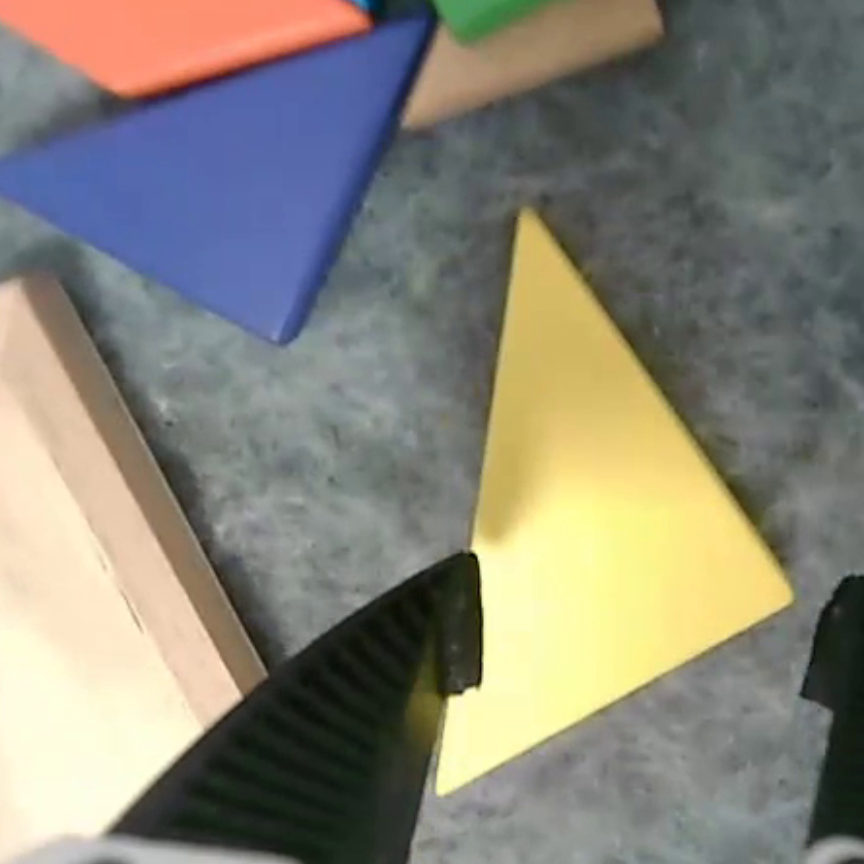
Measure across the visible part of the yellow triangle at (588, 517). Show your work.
Actual size ≈ 4.5 cm
Edges: (478, 501), (766, 543)
Size in the image = √((766 - 478)² + (543 - 501)²) = 291 px
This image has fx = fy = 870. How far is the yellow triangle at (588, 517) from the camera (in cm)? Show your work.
Distance from the camera = focal length × actual size / size in the image = 870 × 4.5 / 291 = 13.5 cm
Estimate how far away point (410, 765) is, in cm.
9.5
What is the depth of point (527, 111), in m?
0.12
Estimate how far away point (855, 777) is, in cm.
8.4
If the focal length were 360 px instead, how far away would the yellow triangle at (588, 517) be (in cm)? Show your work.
Distance from the camera = focal length × actual size / size in the image = 360 × 4.5 / 291 = 5.6 cm
